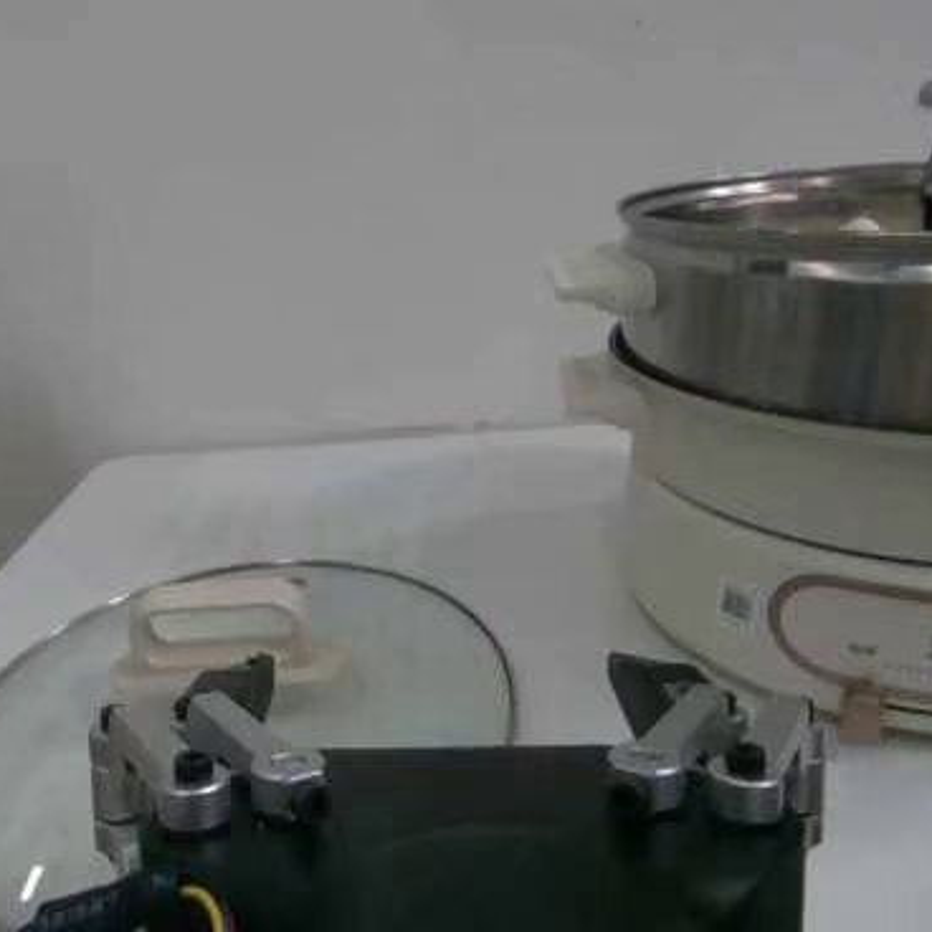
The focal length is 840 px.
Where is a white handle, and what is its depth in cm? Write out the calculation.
Position in the image: (598, 277)
Endpoints: (550, 279), (654, 279)
Size in the image = 654 - 550 = 104 px
Real size ≈ 4.9 cm
Distance from the camera = focal length · real size / size in the image = 840 · 4.9 / 104 = 39.6 cm
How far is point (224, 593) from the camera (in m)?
0.401
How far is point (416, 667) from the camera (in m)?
0.441
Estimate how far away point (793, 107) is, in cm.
64.7
